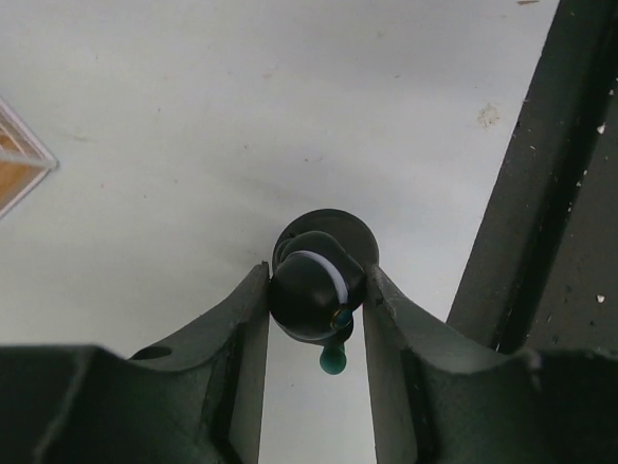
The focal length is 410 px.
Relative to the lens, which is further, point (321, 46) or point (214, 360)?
point (321, 46)

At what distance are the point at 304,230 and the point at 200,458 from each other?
0.357ft

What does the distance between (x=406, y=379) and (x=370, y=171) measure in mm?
161

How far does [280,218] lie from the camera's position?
0.223 meters

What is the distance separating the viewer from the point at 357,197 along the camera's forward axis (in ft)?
0.725

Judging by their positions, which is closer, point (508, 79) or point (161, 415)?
point (161, 415)

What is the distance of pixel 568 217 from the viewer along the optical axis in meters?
0.214

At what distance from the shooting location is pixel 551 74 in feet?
0.713

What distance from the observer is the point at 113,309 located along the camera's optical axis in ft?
0.750

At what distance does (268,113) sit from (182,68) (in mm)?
53

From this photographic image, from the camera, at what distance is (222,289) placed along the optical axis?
0.739 ft

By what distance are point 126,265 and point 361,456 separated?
0.164 meters

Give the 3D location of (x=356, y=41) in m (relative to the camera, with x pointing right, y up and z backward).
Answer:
(0.025, 0.102, -0.220)

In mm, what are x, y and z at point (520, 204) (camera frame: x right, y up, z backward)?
(115, 15, -221)

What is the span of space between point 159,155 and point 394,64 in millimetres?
136

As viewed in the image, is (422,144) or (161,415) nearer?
(161,415)

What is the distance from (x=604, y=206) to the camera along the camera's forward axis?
0.211m

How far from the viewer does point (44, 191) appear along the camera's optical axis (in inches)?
9.05

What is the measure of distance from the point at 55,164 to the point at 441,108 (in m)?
0.211

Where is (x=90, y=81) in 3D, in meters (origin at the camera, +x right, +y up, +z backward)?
(-0.120, 0.083, -0.228)

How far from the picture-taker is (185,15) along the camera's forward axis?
22.4cm
